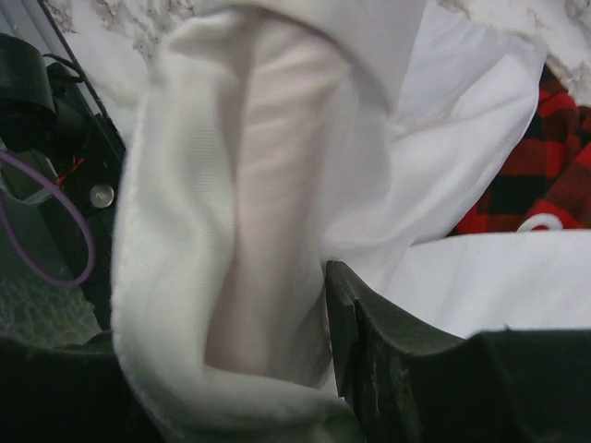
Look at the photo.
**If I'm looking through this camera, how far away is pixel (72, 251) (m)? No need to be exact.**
0.42 m

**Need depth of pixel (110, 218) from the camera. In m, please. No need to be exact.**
0.42 m

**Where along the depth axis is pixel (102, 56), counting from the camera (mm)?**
455 mm

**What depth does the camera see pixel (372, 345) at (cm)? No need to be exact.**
7 cm

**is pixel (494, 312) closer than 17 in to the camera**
Yes

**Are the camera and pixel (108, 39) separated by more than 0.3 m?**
Yes

